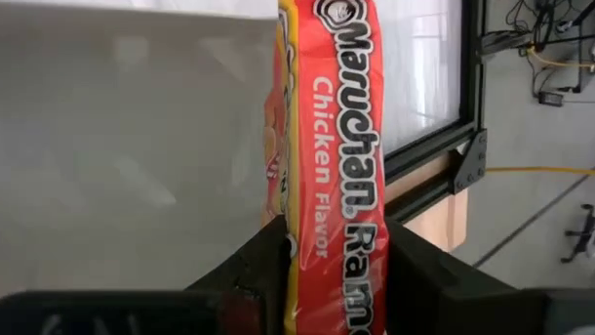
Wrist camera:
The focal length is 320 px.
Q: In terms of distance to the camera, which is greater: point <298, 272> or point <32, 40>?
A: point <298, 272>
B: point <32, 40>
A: B
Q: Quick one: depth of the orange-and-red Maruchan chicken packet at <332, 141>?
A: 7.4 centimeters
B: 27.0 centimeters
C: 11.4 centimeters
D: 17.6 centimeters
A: A
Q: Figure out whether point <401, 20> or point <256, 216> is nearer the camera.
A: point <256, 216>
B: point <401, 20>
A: A
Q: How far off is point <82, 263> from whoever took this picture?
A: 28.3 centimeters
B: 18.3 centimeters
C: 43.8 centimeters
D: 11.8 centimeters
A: B
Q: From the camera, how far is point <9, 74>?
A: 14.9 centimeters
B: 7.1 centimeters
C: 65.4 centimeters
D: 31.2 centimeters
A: A
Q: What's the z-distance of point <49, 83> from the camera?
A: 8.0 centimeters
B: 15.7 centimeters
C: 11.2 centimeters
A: B
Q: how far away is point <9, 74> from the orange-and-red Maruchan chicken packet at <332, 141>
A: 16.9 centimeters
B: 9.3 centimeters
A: A
